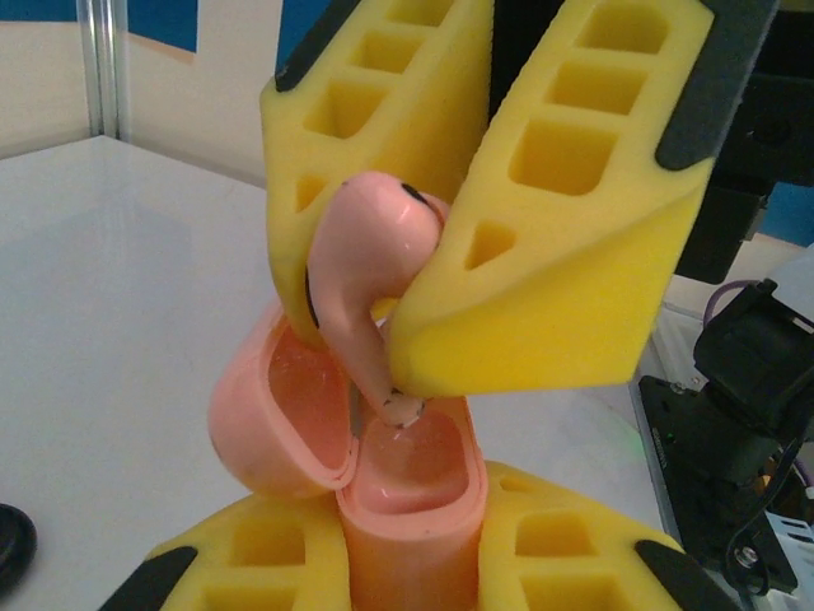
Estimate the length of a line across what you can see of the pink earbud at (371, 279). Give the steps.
Actual size ≈ 2.6 cm
Edge pixels: (358, 386), (385, 175)
Apparent size = sqrt((385 - 358)^2 + (386 - 175)^2) = 213 px
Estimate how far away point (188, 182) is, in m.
0.62
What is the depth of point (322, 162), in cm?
6.7
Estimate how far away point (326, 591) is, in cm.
5.5
